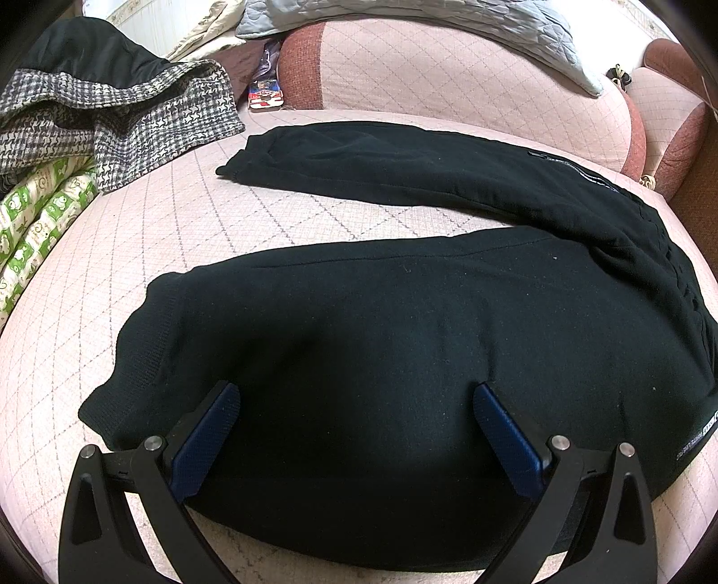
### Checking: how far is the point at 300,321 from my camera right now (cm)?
11.8

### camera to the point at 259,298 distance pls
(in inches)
4.8

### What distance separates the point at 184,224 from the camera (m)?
0.181

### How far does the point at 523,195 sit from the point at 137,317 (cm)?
25.5

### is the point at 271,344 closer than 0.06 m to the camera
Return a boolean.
false

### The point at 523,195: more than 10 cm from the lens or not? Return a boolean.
true

